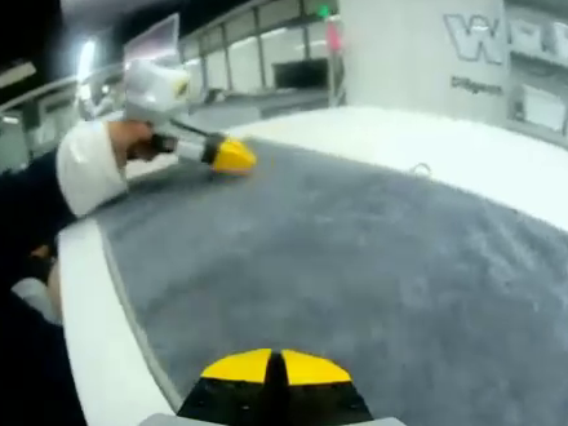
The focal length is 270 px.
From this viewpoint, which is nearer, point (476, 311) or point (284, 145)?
point (476, 311)

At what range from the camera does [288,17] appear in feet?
11.006

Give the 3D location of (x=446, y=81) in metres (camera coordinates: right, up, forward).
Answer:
(1.562, 1.263, 2.073)

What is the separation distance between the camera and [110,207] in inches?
13.14

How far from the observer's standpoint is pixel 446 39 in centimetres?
186.3

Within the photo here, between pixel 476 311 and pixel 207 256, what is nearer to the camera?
pixel 476 311

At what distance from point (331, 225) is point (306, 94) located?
2.406 metres

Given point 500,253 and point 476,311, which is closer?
point 476,311

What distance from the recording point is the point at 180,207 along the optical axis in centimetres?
30.3

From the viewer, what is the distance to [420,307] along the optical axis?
0.142 meters

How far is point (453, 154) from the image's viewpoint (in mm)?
433

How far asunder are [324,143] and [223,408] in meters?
0.500

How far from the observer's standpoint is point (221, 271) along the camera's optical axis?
19.2 centimetres

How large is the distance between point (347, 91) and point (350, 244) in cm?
285.9

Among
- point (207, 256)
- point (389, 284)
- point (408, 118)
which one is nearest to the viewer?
point (389, 284)

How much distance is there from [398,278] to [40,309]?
0.513 m

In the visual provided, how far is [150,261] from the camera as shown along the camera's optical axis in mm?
209

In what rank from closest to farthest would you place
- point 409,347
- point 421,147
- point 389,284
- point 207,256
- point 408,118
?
point 409,347 < point 389,284 < point 207,256 < point 421,147 < point 408,118

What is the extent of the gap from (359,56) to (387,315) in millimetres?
2906

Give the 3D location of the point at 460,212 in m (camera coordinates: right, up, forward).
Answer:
(0.179, 0.003, 0.237)

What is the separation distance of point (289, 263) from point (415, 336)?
0.330ft

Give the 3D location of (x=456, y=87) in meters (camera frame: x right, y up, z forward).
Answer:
(1.644, 1.203, 2.023)

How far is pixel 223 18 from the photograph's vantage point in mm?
3970
